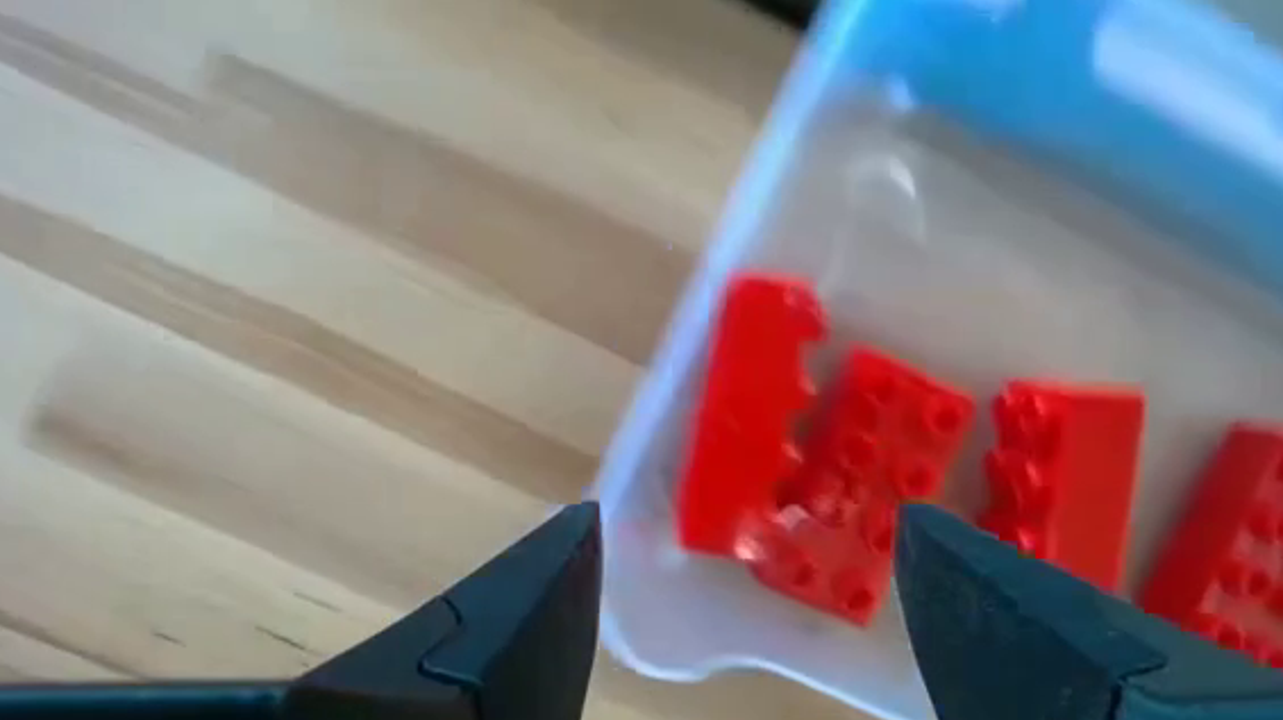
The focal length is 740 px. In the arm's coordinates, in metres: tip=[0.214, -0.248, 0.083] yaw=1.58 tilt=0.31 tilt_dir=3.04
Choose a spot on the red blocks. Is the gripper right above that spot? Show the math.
Red blocks: at (1013, 482)
Going straight down, the gripper lands at: (722, 473)
Error right in the image ≈ 0.070 m
Error up in the image ≈ -0.003 m
Image right, in the arm's axes = (cos(yaw), sin(yaw)) = (cos(1.58), sin(1.58)) = (-0.009, 1.000)
Image up, in the arm's axes = (-sin(yaw), cos(yaw)) = (-1.000, -0.009)
Move = error right · image right + error up · image up = 0.070 · (-0.009, 1.000) + (-0.003) · (-1.000, -0.009) = (0.002, 0.070) m
Goal = tip + move = (0.214, -0.248) + (0.002, 0.070) = (0.216, -0.178) m
Length of the move = √(0.002² + 0.070²) = 0.070 m
Lined up (within 0.02 m)? 0.070 ≥ 0.02, so no
